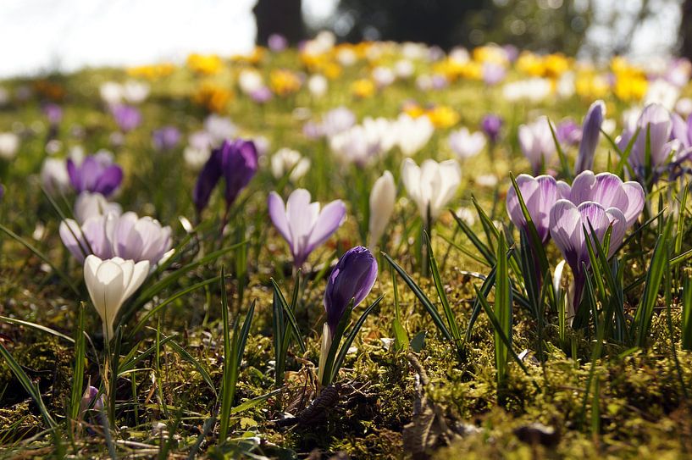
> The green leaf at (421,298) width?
The green leaf at (421,298): about 0.004 metres.
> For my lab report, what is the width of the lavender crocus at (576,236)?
0.036 metres or so.
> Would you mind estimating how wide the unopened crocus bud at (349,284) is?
It measures about 0.022 metres.
